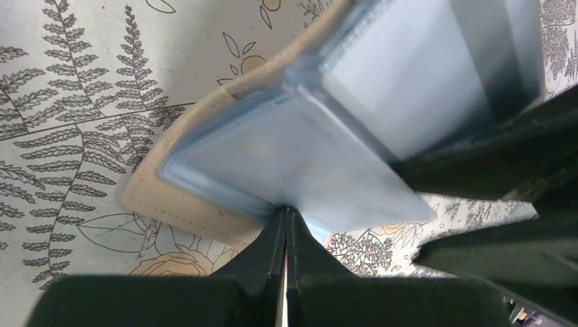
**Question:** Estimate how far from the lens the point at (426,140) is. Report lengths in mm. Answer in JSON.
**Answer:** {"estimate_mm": 116}

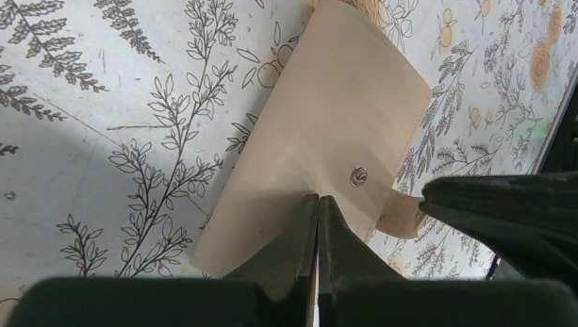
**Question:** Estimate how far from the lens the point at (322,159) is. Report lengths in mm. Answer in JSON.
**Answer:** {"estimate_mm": 150}

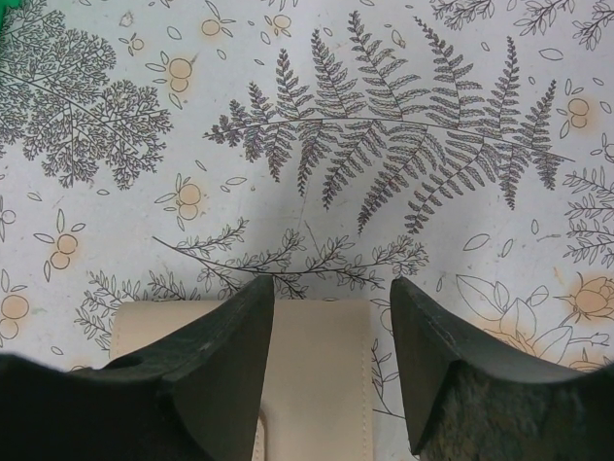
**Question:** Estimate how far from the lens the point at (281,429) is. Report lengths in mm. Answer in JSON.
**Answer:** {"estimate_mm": 164}

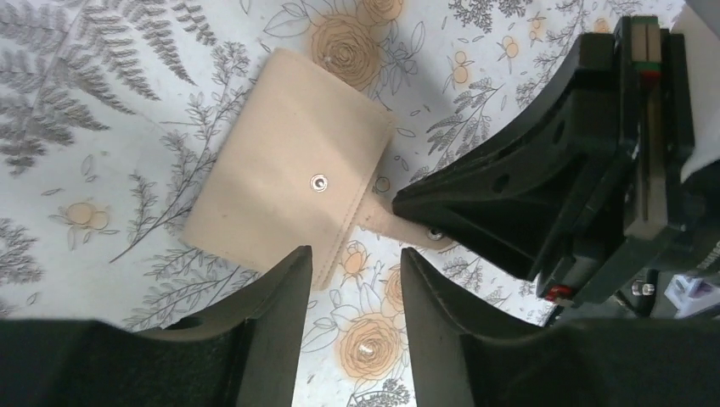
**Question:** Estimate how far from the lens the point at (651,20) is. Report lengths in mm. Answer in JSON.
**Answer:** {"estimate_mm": 117}

